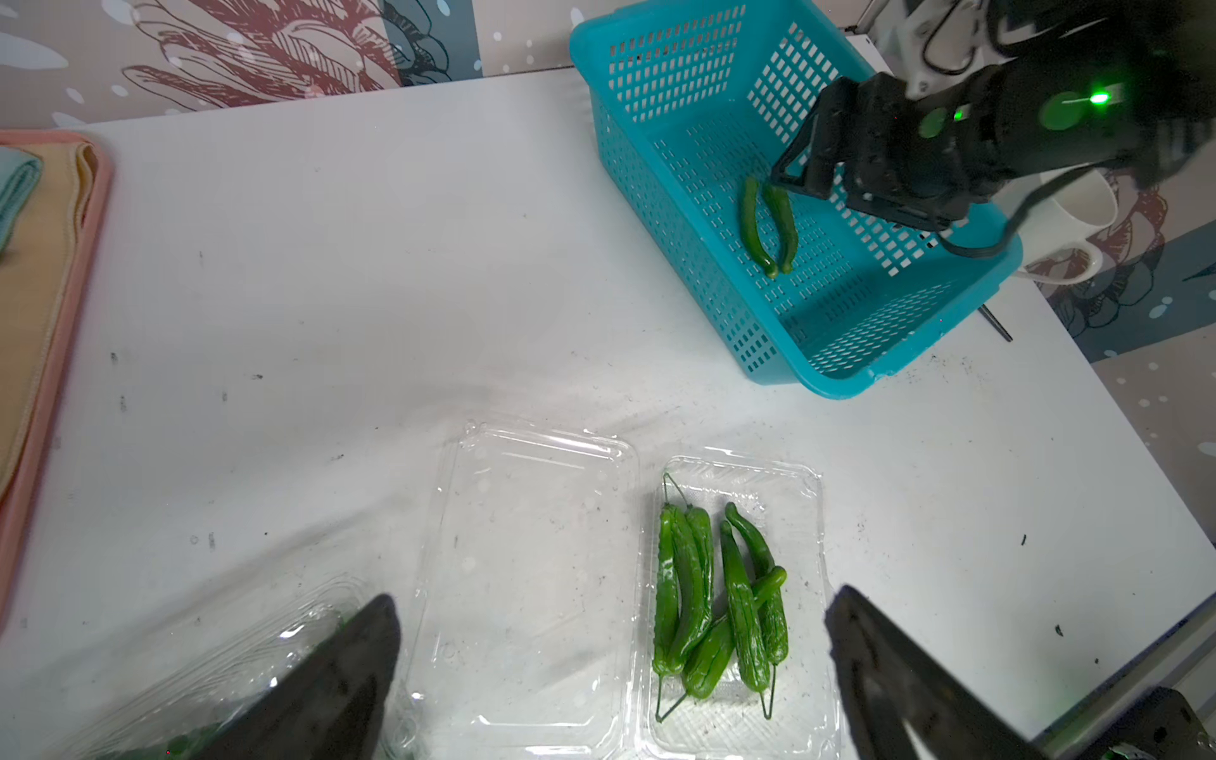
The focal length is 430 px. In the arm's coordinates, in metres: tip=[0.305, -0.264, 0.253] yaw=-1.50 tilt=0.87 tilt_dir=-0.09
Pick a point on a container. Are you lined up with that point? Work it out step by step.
Container: at (715, 729)
Going straight down, the gripper lands at: (545, 575)
Gap right in the picture ≈ 0.125 m
Gap up in the picture ≈ -0.095 m
Picture right, in the arm's axes = (cos(yaw), sin(yaw)) = (cos(-1.50), sin(-1.50)) = (0.071, -0.997)
Picture up, in the arm's axes = (-sin(yaw), cos(yaw)) = (0.997, 0.071)
Move = gap right × picture right + gap up × picture up = 0.125 × (0.071, -0.997) + (-0.095) × (0.997, 0.071) = (-0.086, -0.131) m
New position = tip + move = (0.305, -0.264) + (-0.086, -0.131) = (0.219, -0.395) m
Distance to move = √((-0.086)² + (-0.131)²) = 0.157 m
Lined up (within 0.02 m)? 0.157 ≥ 0.02, so no
